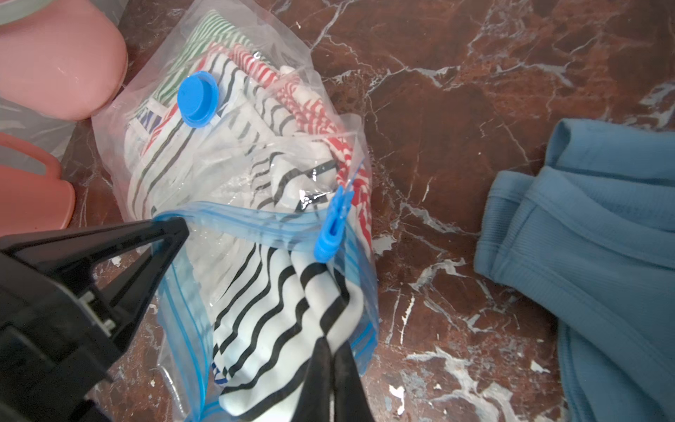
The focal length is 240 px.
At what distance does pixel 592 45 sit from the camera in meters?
0.175

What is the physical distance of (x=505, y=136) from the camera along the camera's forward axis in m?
0.182

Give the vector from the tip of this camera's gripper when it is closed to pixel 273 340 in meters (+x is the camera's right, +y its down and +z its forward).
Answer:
(-0.033, 0.019, 0.043)

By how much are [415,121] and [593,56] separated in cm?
12.8

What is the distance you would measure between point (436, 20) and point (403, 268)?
214mm

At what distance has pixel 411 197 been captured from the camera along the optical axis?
0.196 meters

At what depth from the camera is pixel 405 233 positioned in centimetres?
19.1

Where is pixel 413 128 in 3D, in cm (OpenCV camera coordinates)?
(7.4, -6.8, 20.7)

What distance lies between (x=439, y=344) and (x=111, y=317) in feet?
0.664

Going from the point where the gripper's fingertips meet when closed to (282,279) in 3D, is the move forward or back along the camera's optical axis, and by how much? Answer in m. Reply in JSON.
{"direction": "forward", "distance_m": 0.050}

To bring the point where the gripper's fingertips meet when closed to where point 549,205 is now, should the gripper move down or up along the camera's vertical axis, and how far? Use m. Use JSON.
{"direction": "up", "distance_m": 0.055}

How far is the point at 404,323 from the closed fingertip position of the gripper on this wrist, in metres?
0.103

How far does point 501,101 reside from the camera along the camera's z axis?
7.41 inches

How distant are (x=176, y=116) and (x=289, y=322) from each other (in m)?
0.253

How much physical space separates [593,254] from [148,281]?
269mm

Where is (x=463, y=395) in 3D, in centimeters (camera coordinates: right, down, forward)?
(9.0, 11.3, 15.8)

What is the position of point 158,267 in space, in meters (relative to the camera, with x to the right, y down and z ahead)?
(-0.110, 0.033, 0.154)

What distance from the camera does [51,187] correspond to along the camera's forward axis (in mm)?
341

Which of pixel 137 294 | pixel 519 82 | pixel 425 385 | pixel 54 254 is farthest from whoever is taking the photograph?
pixel 519 82

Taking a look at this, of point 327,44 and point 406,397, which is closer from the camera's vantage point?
point 406,397

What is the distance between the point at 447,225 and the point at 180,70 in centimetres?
36.9

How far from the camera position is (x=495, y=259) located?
0.155 metres

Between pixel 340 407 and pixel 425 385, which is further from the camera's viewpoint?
pixel 425 385

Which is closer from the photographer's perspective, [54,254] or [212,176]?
[54,254]

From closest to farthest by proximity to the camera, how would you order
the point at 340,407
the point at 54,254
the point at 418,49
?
the point at 340,407, the point at 54,254, the point at 418,49

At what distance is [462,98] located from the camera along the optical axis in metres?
0.198

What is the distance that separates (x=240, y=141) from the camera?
0.718ft
